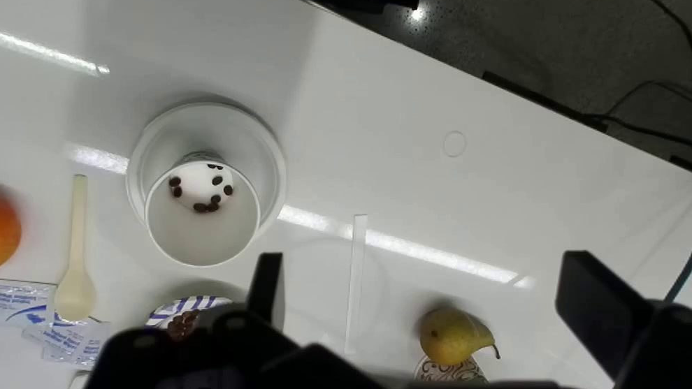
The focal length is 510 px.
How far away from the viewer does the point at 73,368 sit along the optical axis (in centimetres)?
51.2

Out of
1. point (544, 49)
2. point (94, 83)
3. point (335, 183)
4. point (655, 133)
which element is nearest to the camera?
point (94, 83)

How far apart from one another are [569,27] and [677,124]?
52.7cm

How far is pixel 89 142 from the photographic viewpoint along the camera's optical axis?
45.8 cm

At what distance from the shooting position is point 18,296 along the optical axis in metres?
0.478

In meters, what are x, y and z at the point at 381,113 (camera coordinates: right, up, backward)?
(0.036, 0.082, -0.527)

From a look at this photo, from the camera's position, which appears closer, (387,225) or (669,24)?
(387,225)

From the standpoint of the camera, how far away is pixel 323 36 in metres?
0.486

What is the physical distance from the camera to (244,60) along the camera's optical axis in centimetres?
47.3

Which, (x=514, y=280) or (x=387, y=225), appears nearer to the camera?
(x=387, y=225)

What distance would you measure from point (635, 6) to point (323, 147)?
1386 millimetres

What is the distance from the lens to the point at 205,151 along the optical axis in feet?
1.493

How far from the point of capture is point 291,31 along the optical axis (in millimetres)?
477

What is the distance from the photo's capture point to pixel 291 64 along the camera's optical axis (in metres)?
0.486

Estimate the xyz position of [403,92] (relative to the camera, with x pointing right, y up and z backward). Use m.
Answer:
(0.058, 0.103, -0.526)

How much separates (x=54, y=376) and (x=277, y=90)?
36.8cm

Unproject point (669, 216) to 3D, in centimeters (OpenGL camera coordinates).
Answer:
(41.7, -2.9, -67.9)

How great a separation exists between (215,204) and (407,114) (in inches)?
8.47

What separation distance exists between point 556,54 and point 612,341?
1521 millimetres

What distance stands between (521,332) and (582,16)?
1141 millimetres

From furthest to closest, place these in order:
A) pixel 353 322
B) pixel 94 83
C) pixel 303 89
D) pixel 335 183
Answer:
1. pixel 353 322
2. pixel 335 183
3. pixel 303 89
4. pixel 94 83

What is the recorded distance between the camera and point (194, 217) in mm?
479

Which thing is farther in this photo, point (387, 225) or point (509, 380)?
point (509, 380)
